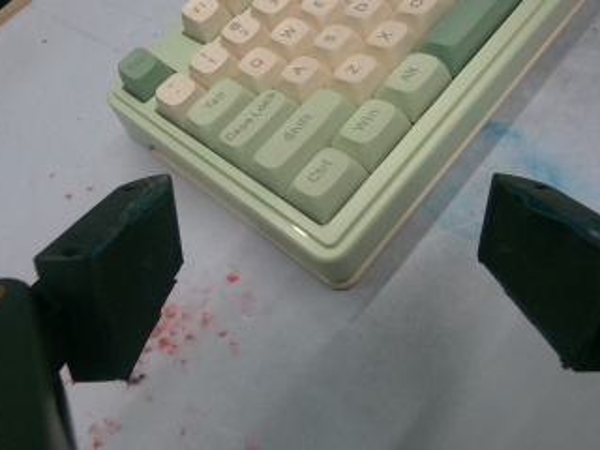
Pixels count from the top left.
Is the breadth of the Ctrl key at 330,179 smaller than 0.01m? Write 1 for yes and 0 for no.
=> 0
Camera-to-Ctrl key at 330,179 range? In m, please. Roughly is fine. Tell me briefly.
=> It's 0.12m away.
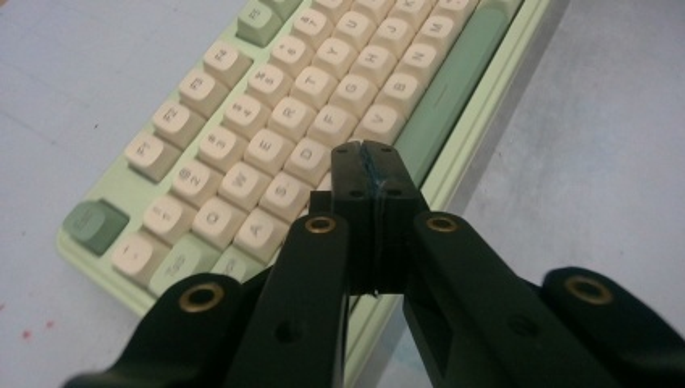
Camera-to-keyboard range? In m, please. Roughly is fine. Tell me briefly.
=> It's 0.16m away.
